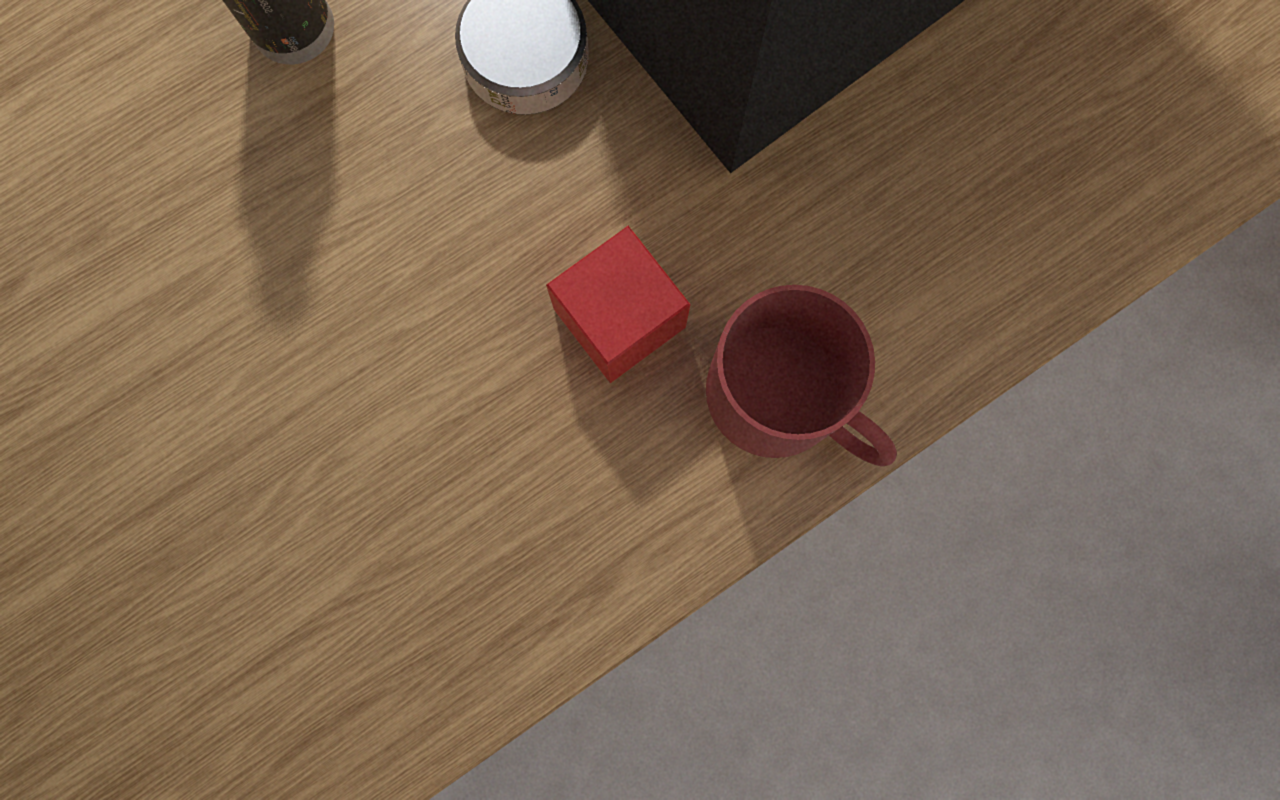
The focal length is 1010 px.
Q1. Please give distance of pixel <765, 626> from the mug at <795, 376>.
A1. 0.971m

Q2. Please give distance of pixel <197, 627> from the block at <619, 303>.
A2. 0.327m

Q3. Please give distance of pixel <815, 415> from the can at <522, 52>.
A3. 0.297m

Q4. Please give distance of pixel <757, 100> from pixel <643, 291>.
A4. 0.126m

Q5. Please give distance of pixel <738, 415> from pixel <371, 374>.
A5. 0.246m

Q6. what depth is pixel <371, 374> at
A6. 0.649m

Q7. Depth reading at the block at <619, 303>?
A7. 0.594m

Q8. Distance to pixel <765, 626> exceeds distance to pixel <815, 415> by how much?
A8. 0.901m

